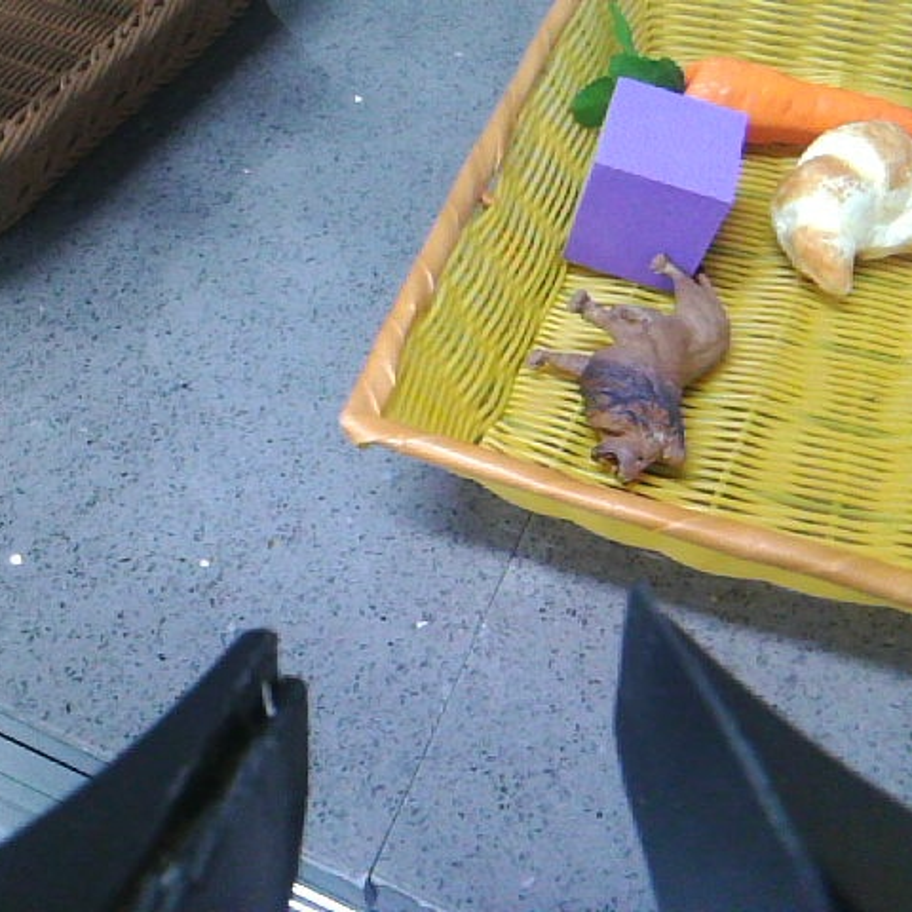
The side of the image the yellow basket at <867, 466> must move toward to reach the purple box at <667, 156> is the left.
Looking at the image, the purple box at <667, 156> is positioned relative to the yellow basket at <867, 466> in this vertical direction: up.
